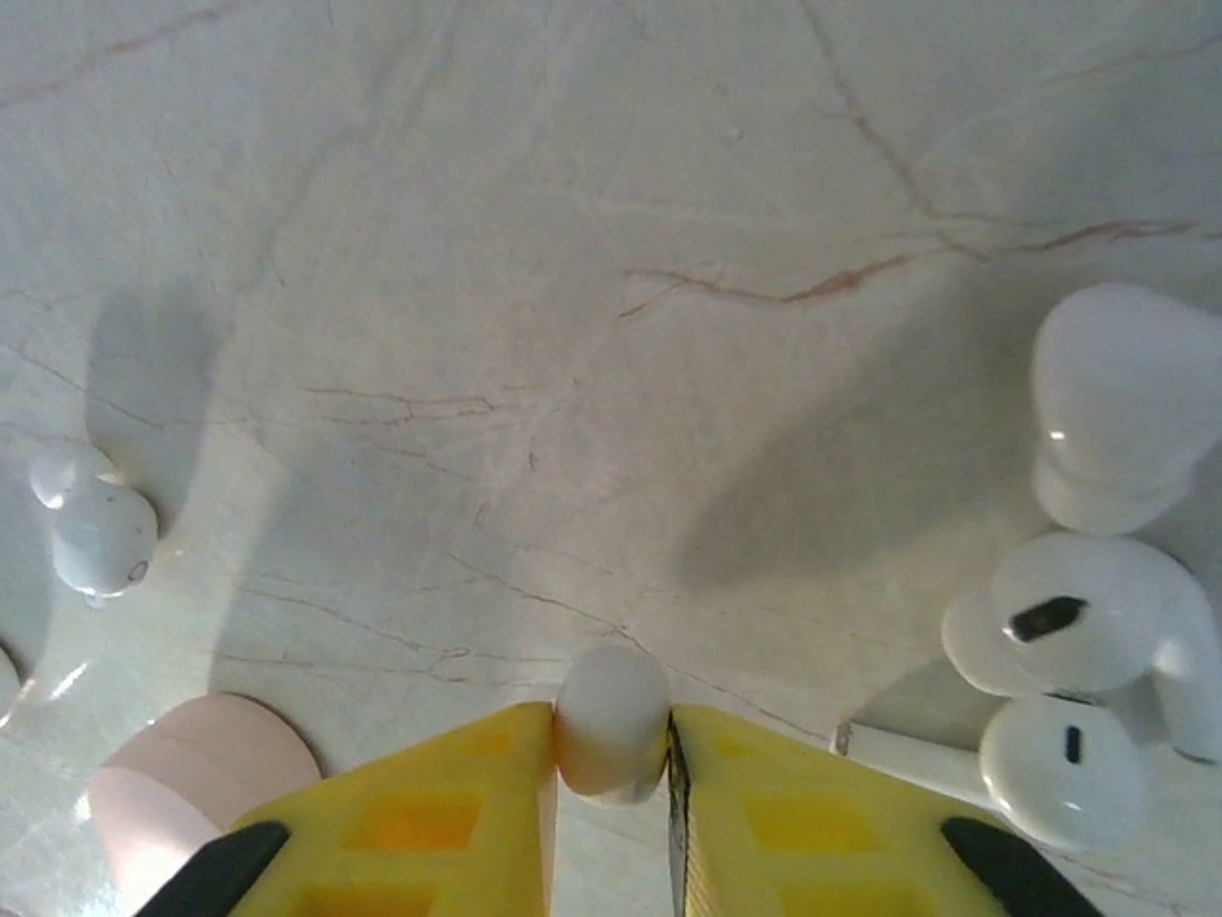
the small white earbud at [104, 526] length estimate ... 2.7 cm
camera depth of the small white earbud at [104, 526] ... 12.6 cm
